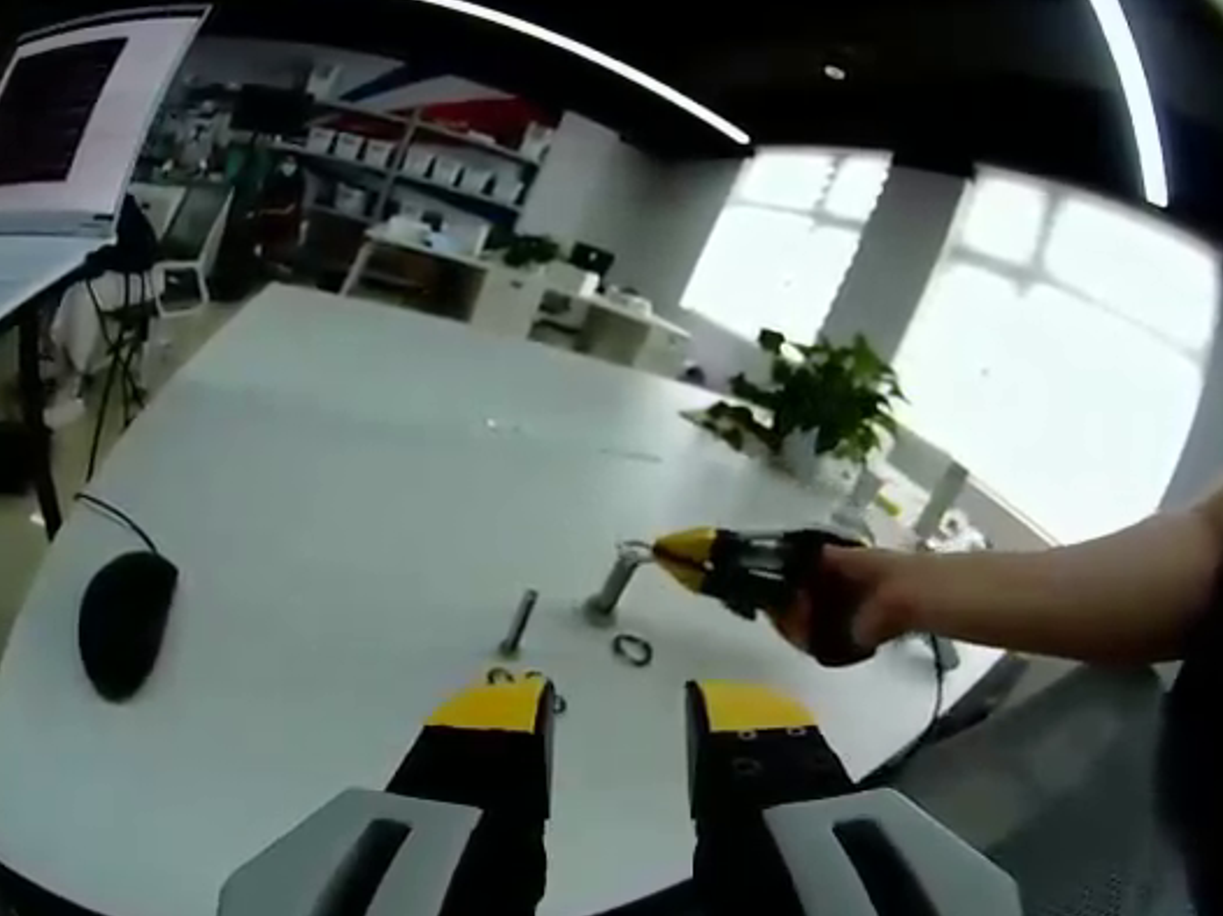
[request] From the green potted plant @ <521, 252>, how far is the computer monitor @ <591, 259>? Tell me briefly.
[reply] Going straight from the green potted plant @ <521, 252> to the computer monitor @ <591, 259> covers 33.3 inches.
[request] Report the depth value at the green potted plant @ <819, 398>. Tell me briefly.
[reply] The camera sees the green potted plant @ <819, 398> at a depth of 39.7 inches.
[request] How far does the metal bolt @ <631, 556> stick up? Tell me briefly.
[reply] The metal bolt @ <631, 556> stands 2.8 inches high.
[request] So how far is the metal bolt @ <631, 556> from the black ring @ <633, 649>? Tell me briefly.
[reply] The metal bolt @ <631, 556> and the black ring @ <633, 649> sit about 3.1 inches from each other.
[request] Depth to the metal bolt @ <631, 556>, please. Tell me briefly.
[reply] From where the picture was taken, the metal bolt @ <631, 556> is about 15.0 inches away.
